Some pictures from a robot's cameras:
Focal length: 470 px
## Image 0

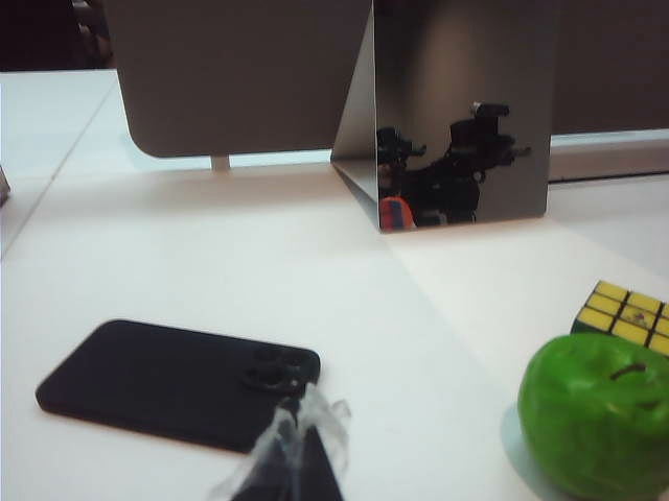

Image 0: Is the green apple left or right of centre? right
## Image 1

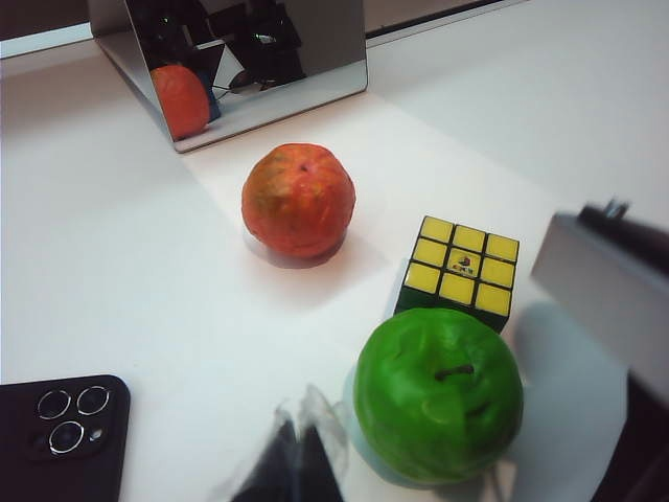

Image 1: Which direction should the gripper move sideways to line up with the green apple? right
